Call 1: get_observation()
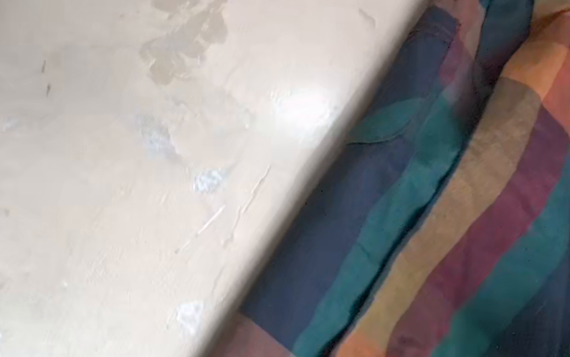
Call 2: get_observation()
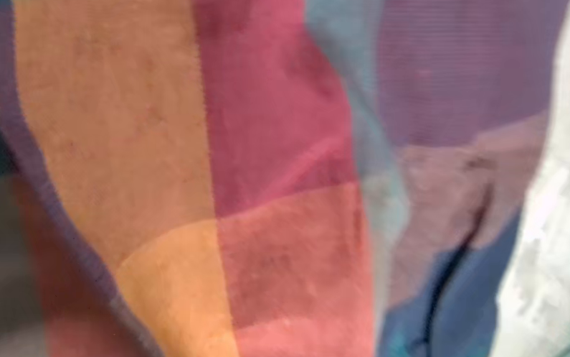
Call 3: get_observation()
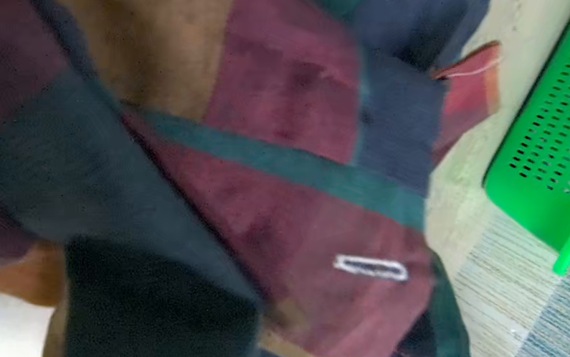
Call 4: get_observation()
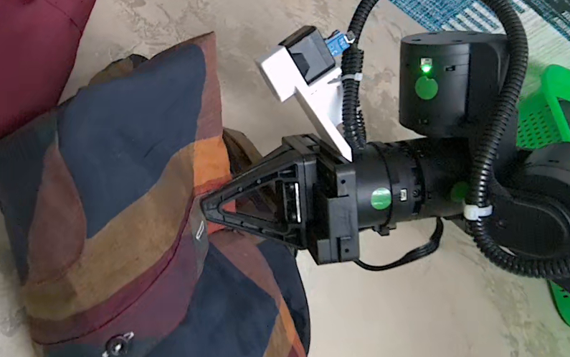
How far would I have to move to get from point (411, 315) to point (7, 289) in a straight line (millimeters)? 409 millimetres
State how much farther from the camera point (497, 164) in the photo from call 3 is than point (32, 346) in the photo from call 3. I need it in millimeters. That's about 397 millimetres.
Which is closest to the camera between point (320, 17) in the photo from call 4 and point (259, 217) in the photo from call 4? That's point (259, 217) in the photo from call 4.
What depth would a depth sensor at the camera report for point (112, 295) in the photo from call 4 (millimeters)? Maybe 274 millimetres.
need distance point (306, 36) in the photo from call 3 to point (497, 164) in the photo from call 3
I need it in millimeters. ~499 millimetres
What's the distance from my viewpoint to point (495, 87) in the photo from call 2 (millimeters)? I'd say 149 millimetres.
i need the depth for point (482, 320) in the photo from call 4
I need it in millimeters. Roughly 633 millimetres from the viewpoint.
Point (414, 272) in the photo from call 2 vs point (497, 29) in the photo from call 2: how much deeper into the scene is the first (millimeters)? Roughly 30 millimetres farther from the camera.
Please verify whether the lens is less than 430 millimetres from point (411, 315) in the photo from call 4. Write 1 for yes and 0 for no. 0
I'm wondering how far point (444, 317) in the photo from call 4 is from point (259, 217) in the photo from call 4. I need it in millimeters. Somewhere around 316 millimetres.
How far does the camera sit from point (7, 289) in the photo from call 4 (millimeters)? It's about 304 millimetres away.
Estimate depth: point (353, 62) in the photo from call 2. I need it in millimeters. The depth is 111 millimetres.
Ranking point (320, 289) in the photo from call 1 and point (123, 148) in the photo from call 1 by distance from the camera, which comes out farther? It would be point (320, 289) in the photo from call 1.
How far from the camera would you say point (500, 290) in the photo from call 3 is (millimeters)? It's 751 millimetres away.
